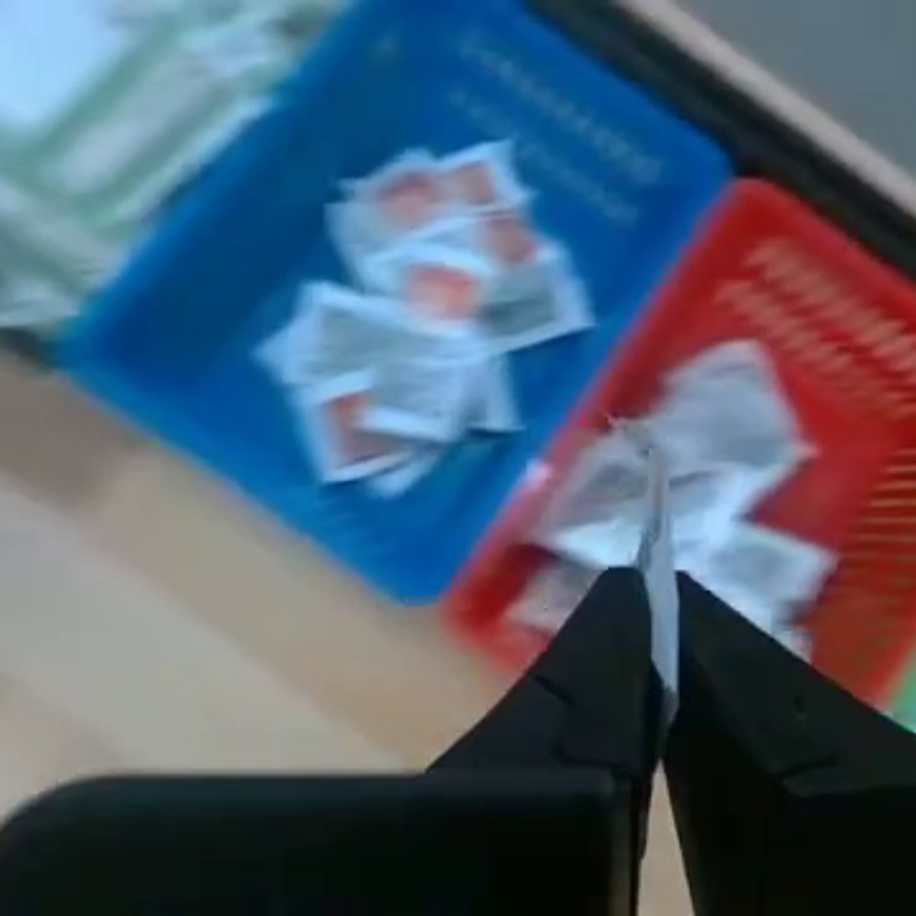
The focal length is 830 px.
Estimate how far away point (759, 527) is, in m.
0.267
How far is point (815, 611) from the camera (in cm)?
26.7
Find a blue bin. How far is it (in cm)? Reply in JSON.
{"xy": [441, 75], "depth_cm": 26.4}
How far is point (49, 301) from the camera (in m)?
0.214
